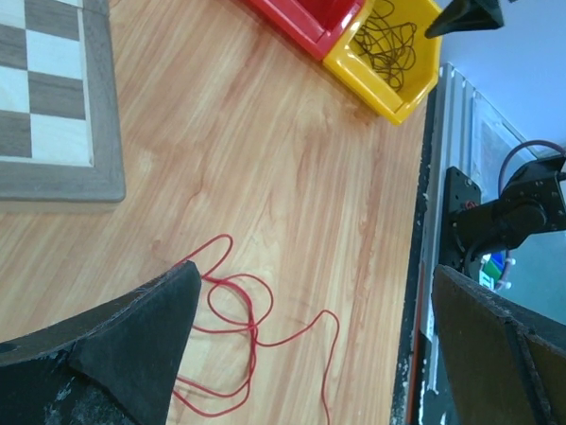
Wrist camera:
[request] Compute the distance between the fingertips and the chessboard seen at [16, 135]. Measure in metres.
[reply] About 0.214 metres.
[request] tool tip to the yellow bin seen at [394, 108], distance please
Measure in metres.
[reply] About 0.371 metres.
